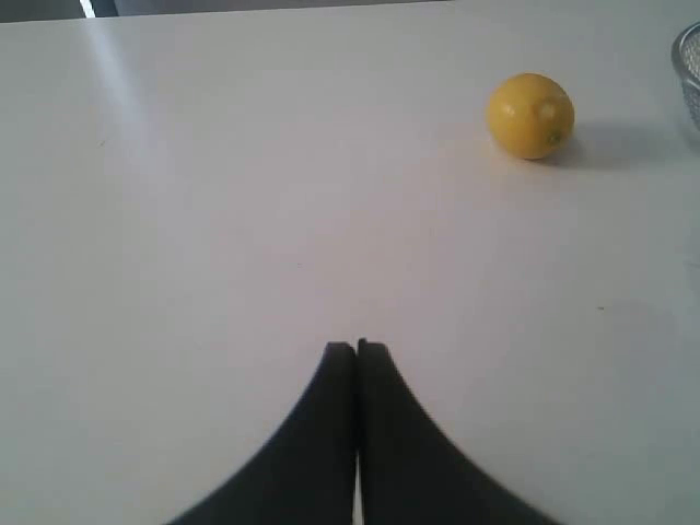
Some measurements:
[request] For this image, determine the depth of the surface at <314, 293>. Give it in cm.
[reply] 32.2
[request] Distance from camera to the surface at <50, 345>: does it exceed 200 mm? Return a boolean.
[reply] True
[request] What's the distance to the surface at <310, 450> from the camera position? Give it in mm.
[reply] 76
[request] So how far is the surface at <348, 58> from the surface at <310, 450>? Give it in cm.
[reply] 54.5
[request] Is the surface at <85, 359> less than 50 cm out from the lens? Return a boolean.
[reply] True
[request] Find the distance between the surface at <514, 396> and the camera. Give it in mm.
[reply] 262
